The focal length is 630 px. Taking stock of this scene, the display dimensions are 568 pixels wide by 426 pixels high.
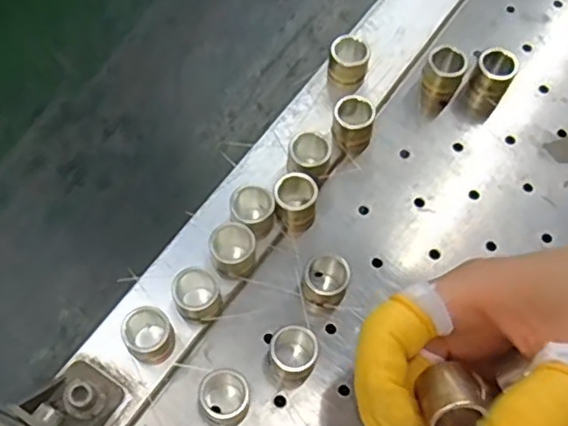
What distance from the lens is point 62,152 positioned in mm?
331

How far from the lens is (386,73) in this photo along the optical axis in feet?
1.170

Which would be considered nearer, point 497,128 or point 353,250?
point 353,250

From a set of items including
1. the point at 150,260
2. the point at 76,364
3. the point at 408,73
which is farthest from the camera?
the point at 408,73

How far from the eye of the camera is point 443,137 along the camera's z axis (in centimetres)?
33.8

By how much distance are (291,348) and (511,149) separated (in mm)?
159

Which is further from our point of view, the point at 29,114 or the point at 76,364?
the point at 29,114

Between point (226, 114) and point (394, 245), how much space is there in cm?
11.4

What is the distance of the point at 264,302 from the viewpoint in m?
0.287

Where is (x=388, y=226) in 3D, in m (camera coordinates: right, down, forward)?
(0.050, 0.008, 0.310)

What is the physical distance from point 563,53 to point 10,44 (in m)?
0.314

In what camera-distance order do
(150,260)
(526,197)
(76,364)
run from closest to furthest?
(76,364) → (150,260) → (526,197)

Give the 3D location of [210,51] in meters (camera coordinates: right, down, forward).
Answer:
(-0.042, -0.089, 0.366)

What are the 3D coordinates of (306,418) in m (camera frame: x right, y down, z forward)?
(0.009, 0.089, 0.264)

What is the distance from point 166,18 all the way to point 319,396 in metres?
0.236

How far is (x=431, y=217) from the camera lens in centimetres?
31.4

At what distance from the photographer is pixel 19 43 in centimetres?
36.7

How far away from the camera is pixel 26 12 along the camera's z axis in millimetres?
379

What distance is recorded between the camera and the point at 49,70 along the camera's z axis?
35.8cm

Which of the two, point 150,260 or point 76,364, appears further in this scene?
point 150,260

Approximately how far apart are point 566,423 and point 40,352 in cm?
21.2

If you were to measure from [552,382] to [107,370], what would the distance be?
0.179m

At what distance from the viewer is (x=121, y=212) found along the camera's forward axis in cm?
31.4
